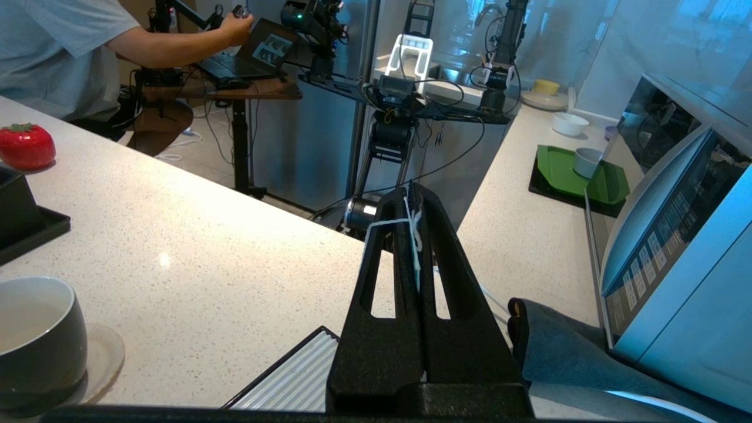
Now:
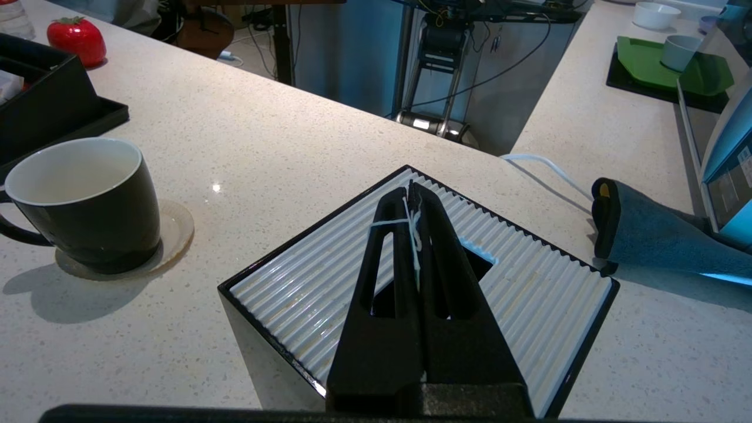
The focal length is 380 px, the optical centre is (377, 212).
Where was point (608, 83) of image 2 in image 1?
[531, 189]
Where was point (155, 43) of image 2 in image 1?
[108, 143]
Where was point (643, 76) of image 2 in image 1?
[558, 183]
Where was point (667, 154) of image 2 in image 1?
[578, 261]
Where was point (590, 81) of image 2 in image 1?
[515, 186]
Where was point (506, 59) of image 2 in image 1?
[449, 151]
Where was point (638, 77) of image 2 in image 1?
[554, 185]
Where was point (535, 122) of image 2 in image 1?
[465, 230]
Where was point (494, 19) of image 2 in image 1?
[436, 118]
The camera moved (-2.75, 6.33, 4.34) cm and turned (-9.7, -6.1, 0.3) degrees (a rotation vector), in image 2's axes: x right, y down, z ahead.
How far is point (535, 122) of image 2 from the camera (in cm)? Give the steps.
Match in image 1: (465, 230)
Lens distortion: small
With the camera's turn undone = (465, 230) rotated by (9.7, 6.1, -0.3) degrees = (510, 164)
Shift in y = 164 - 122 = 42 px
Pixels from centre = 164 - 212 = -48 px
Depth = (focal length × move down - pixels from centre × move ahead) / shift = (380 × 6.33 - (-48) × 4.34) / 42 = (2405.4 - (-208.32)) / 42 = 2613.72 / 42 = 62.2 cm
